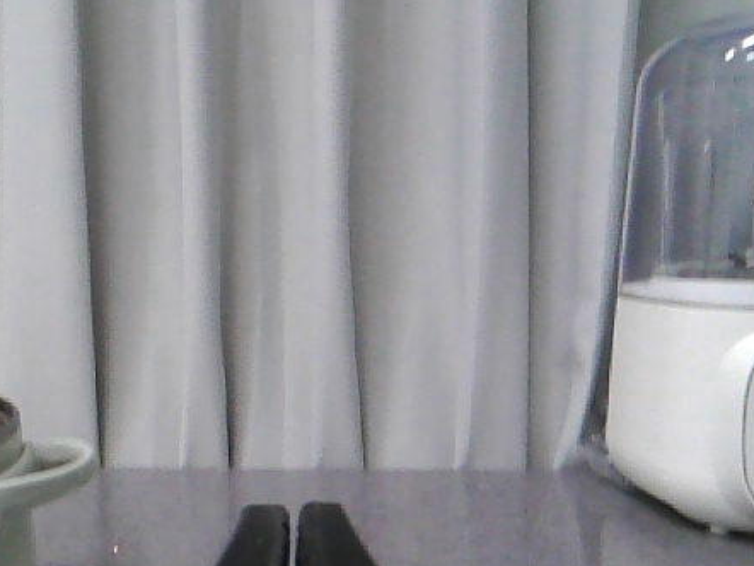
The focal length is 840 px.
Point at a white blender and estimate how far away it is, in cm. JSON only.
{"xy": [725, 357], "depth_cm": 58.7}
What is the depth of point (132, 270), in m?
0.79
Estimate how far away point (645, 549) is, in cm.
60.0
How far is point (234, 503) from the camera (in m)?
0.71
